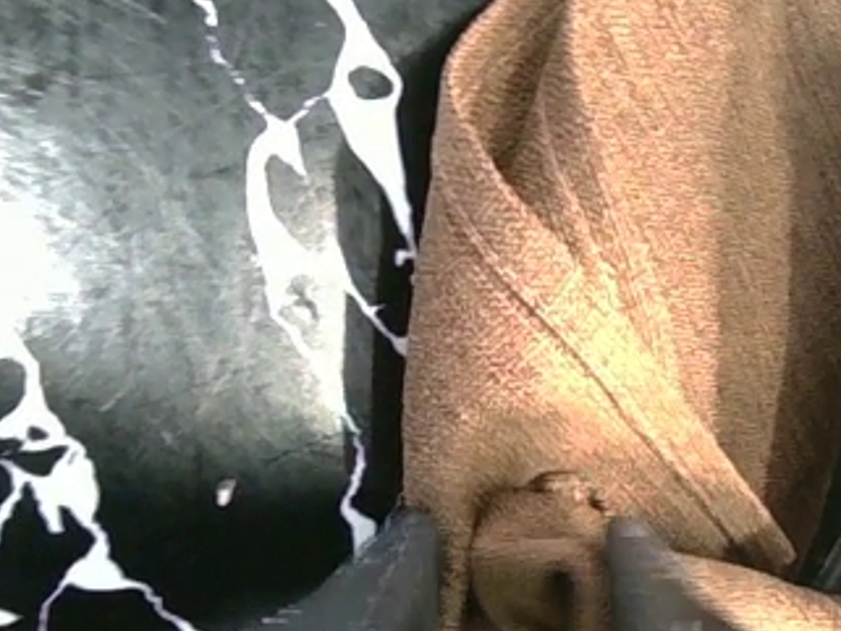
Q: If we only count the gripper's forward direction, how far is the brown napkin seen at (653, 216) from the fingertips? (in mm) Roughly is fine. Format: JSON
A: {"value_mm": 52}
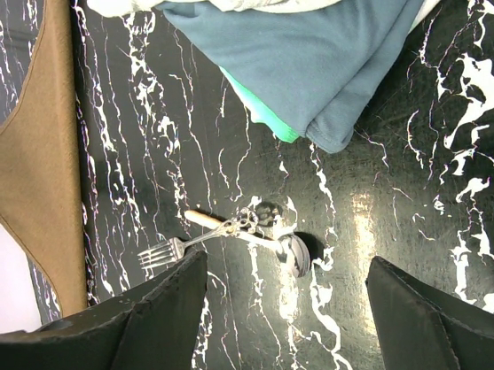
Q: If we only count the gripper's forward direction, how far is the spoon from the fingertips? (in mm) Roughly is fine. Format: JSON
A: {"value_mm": 88}
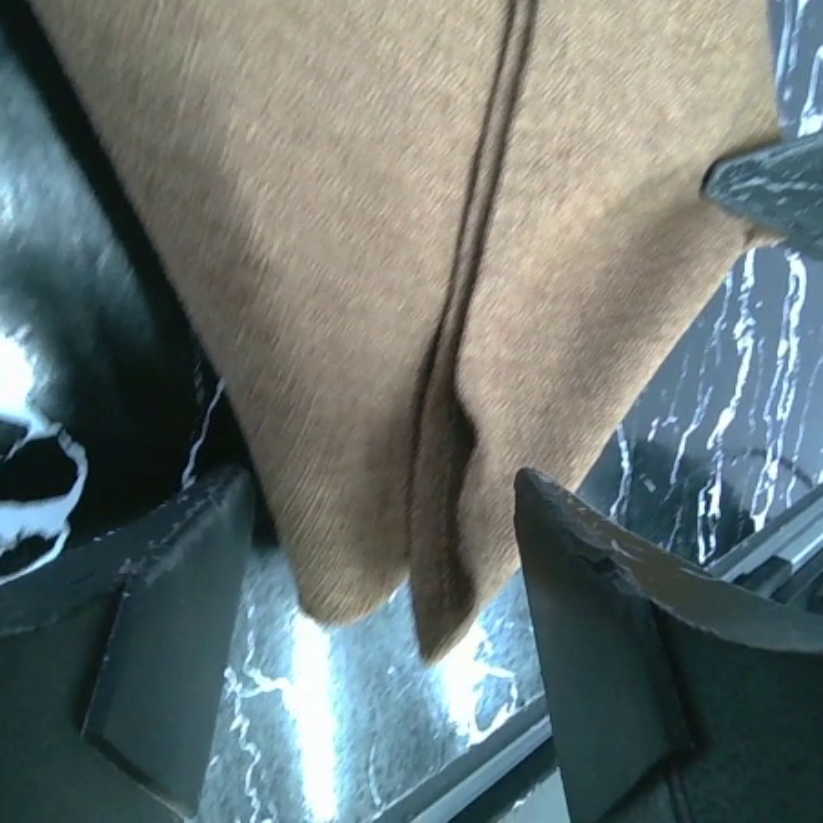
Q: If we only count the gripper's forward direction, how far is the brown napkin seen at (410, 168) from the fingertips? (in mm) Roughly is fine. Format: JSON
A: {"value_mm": 47}
